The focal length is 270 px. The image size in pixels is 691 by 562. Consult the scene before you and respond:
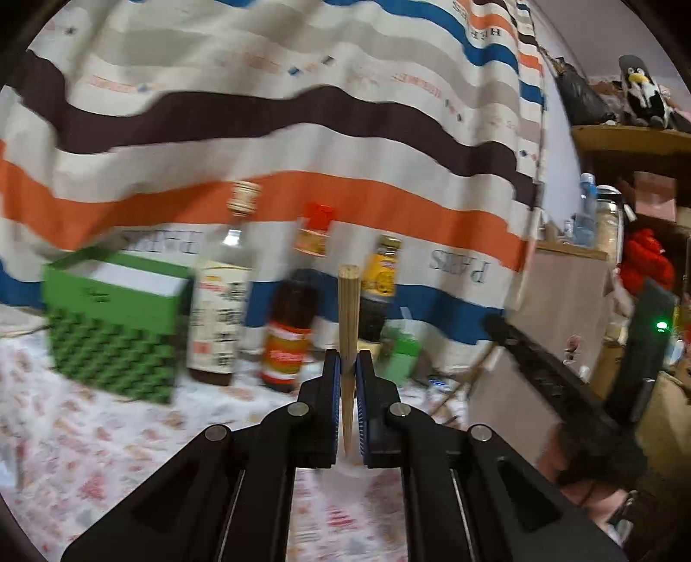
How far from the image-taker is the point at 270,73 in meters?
0.270

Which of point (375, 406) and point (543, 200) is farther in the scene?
point (543, 200)

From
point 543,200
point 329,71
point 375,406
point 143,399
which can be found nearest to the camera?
point 375,406

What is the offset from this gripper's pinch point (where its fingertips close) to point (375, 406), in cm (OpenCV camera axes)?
(1.1, 0.6, -4.6)

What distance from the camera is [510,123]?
324 mm

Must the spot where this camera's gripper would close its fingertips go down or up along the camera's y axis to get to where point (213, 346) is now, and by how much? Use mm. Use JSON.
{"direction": "down", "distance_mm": 35}

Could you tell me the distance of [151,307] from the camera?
201 millimetres

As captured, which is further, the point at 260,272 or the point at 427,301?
the point at 427,301

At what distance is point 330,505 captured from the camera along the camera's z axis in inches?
11.80

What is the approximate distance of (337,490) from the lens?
0.300m

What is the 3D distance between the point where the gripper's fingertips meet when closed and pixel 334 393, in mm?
39

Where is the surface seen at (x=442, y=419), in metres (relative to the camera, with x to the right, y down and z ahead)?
(0.201, 0.265, 0.468)

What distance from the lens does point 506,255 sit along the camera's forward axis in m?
0.409

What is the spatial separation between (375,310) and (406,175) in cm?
19.5

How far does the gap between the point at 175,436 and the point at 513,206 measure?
2.124ft

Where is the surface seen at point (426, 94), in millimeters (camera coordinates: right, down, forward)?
(124, -292, 306)

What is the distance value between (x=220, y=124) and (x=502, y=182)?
0.416 metres

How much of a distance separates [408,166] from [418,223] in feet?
0.309

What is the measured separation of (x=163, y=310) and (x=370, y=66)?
1.395ft

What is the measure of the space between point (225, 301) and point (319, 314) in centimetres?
14.5

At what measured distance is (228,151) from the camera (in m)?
0.299

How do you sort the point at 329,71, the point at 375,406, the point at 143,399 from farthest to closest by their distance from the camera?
the point at 329,71, the point at 143,399, the point at 375,406

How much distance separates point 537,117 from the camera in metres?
0.363

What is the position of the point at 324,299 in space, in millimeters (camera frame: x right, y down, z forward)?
(-27, 15, 380)

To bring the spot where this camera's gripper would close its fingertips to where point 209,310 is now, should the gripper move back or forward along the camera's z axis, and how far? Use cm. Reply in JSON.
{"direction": "forward", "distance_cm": 14.7}

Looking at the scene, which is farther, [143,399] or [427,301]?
[427,301]

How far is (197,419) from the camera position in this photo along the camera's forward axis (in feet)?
0.887
